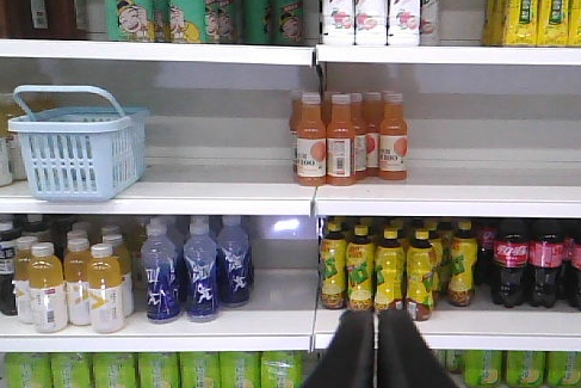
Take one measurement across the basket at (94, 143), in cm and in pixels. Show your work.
Real size ≈ 22.9 cm
Endpoints: (20, 142), (143, 145)
Size in pixels = √((143 - 20)² + (145 - 142)²) = 123 px
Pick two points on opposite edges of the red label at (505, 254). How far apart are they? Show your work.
Real size ≈ 6.4 cm
Endpoints: (494, 254), (527, 254)
Size in pixels = 527 - 494 = 33 px
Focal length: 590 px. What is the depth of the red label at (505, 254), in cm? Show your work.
Depth = focal length · real size / size in pixels = 590 · 6.4 / 33 = 114.4 cm
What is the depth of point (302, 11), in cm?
115.4
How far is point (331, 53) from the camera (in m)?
0.979
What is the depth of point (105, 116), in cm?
110.4
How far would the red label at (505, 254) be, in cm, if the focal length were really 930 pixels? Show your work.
Depth = focal length · real size / size in pixels = 930 · 6.4 / 33 = 180.4 cm
